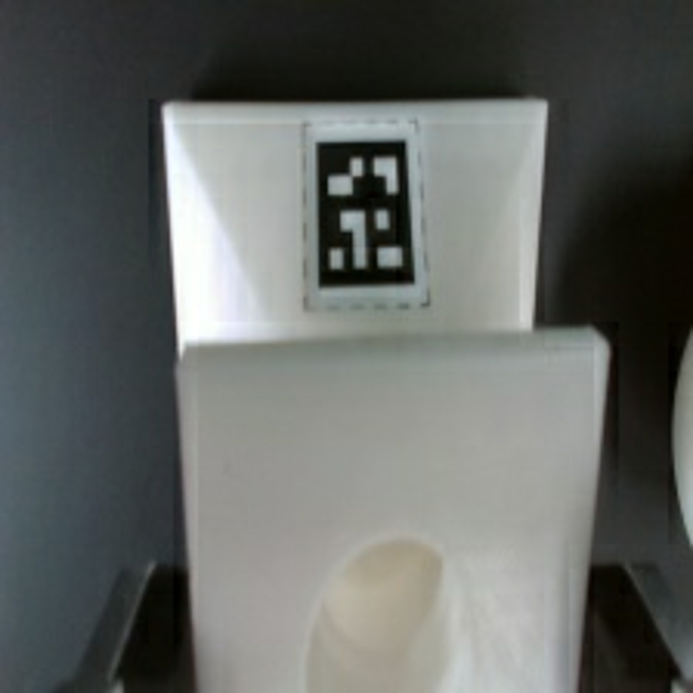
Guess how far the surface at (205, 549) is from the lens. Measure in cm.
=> 6.7 cm
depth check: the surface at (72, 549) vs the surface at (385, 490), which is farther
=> the surface at (72, 549)
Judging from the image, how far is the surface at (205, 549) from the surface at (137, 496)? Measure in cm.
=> 7.8 cm
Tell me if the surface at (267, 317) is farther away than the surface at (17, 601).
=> nope
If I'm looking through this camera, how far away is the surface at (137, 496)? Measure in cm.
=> 13.4 cm
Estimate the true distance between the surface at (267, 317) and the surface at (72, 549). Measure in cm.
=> 8.2 cm
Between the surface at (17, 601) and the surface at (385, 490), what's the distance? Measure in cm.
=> 12.5 cm
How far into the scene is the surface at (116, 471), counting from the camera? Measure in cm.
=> 13.3 cm
